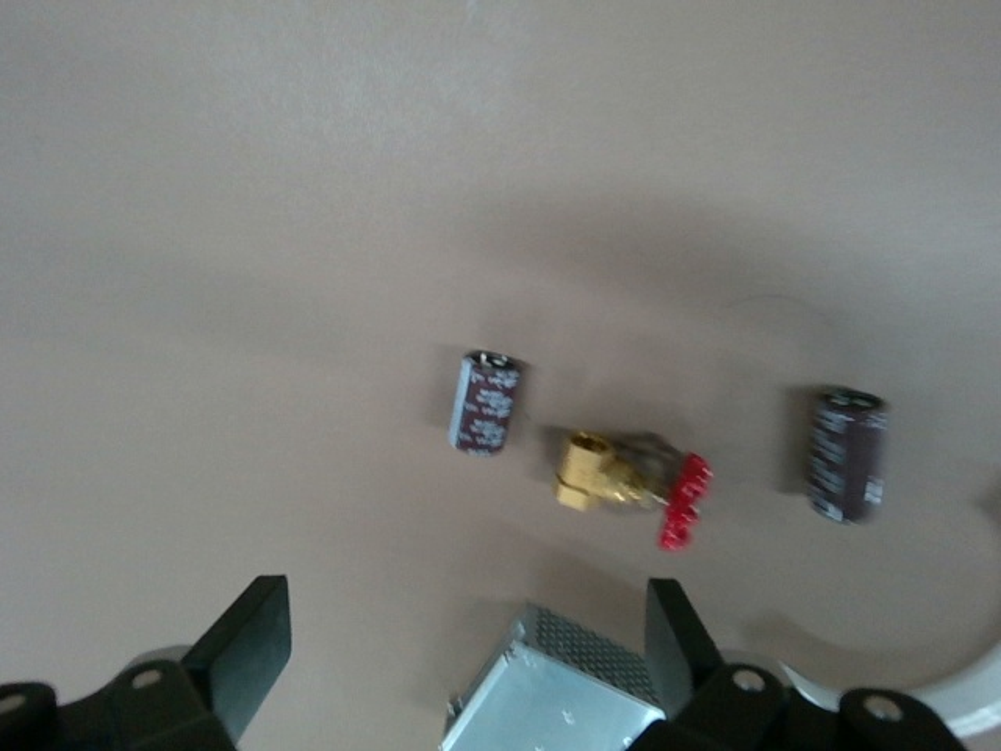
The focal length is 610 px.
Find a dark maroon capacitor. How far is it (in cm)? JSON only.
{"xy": [488, 376], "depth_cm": 29.4}
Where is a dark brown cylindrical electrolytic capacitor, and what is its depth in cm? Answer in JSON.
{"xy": [850, 418], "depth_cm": 28.8}
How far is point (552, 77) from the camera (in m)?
0.273
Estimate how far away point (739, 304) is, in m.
0.299
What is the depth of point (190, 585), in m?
0.381
